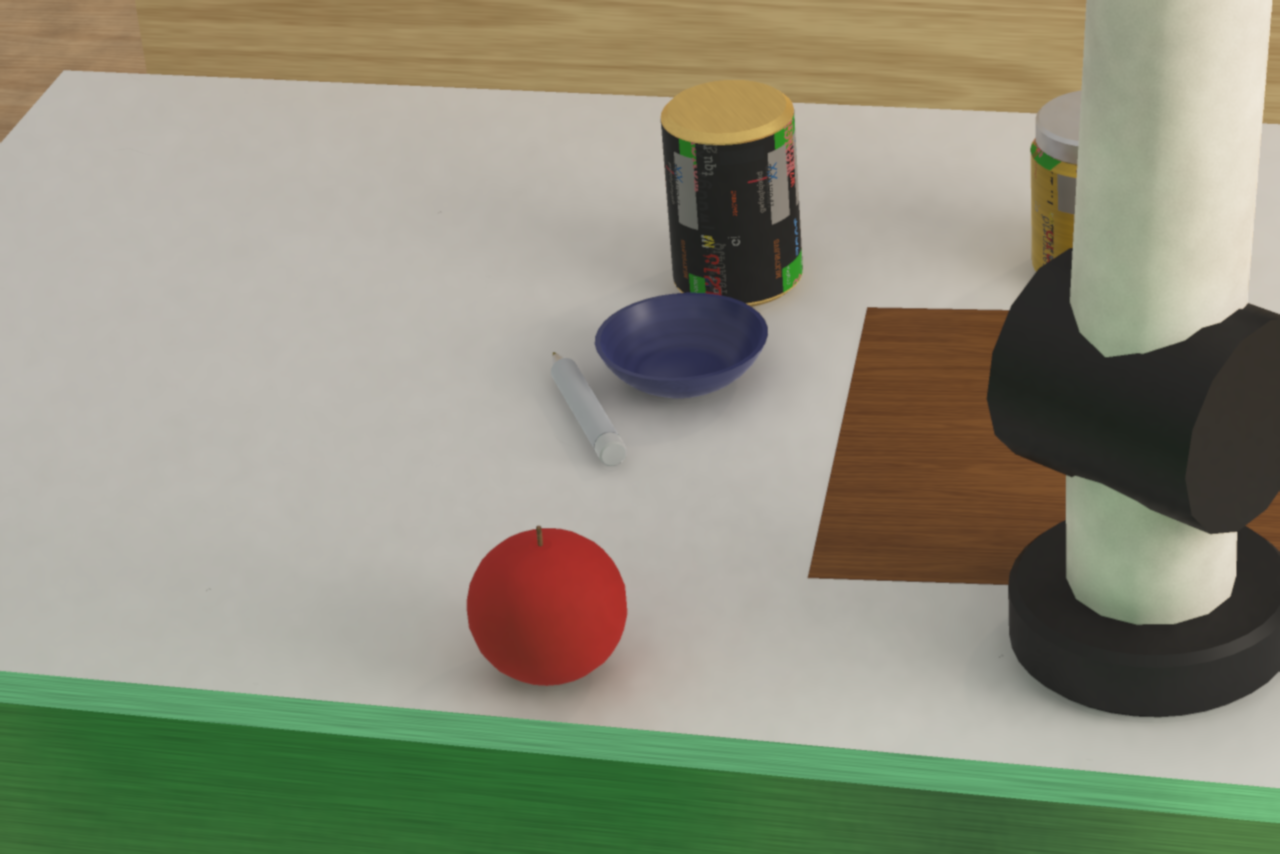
Input: i need the depth for the bowl seen at (681, 343)
1. 3.4 feet 2. 6.1 feet
Output: 2
Input: How far off is the spot at (1230, 126) from the can seen at (732, 191)?
1. 0.7 feet 2. 1.5 feet
Output: 2
Input: How far is the spot at (199, 606) from the bowl seen at (681, 343)?
1. 2.2 feet 2. 1.1 feet 3. 1.5 feet 4. 3.2 feet
Output: 2
Input: Please give distance of the spot at (718, 77) from the spot at (1069, 65).
1. 0.8 feet 2. 1.3 feet
Output: 1
Input: Assess if the can seen at (732, 191) is at a larger distance from the camera than the spot at (669, 87).
1. Yes 2. No
Output: 2
Input: Report the depth value at the spot at (1069, 65).
1. 13.0 feet 2. 23.3 feet 3. 4.0 feet 4. 7.2 feet
Output: 4
